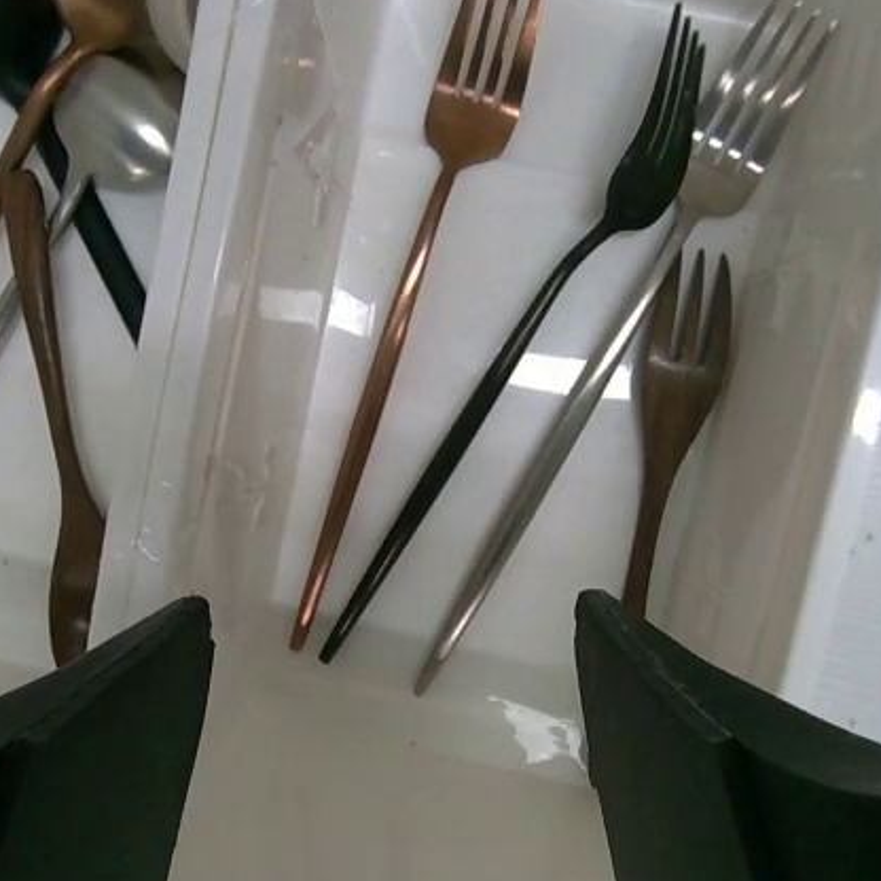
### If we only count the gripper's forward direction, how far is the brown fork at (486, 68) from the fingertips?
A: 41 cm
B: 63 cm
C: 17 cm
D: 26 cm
C

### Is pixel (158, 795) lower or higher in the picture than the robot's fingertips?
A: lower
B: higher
A

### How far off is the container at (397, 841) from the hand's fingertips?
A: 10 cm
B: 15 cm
A

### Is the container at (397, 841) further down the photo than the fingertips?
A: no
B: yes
B

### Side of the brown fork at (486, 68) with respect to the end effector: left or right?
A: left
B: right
B

